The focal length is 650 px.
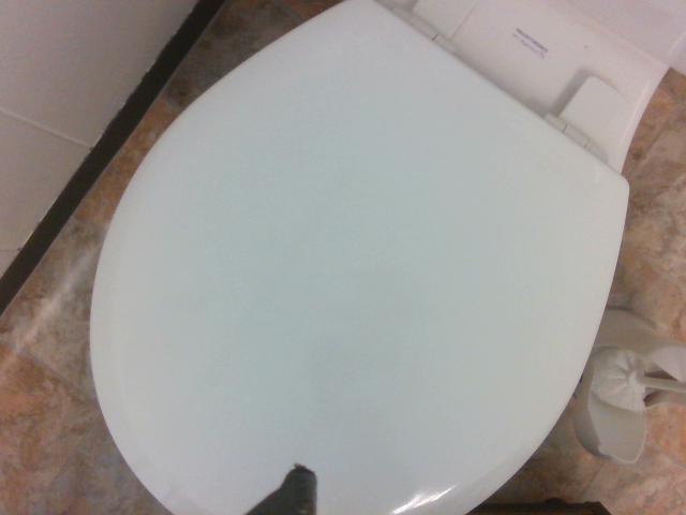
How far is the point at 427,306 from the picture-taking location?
0.435 metres

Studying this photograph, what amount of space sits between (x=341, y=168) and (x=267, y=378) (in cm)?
14.9

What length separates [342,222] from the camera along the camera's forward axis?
440 millimetres

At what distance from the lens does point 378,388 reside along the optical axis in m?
0.431

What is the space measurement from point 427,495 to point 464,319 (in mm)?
117

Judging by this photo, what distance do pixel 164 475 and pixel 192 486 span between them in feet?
0.066

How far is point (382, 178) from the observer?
1.451 ft

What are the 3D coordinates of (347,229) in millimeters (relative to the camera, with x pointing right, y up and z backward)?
(2, 15, -439)

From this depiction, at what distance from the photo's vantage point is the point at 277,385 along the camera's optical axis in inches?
17.00

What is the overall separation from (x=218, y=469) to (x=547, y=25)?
16.48 inches

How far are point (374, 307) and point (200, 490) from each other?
0.165m

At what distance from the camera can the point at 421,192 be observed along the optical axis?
44.1 centimetres

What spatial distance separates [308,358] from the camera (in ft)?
1.420

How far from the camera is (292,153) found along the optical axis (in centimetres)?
44.5

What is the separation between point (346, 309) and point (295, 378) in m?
0.057

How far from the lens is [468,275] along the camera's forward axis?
43.6 cm

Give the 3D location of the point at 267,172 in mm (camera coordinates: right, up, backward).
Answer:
(-53, 54, -444)

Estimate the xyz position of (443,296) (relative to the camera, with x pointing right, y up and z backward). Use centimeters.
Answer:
(6.6, -3.0, -43.5)
